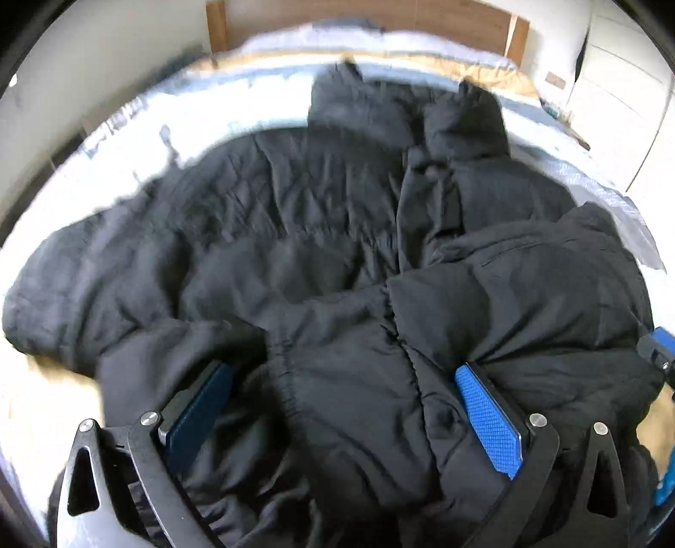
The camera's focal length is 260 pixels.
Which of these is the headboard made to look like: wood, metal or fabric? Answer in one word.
Wood
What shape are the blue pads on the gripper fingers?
Roughly rectangular
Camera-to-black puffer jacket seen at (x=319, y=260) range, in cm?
17.5
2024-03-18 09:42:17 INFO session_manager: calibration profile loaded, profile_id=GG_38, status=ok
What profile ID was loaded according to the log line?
GG_38
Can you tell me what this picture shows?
A black puffer jacket is spread out on a bed with a wooden headboard, with gripper fingers with blue pads in the foreground.
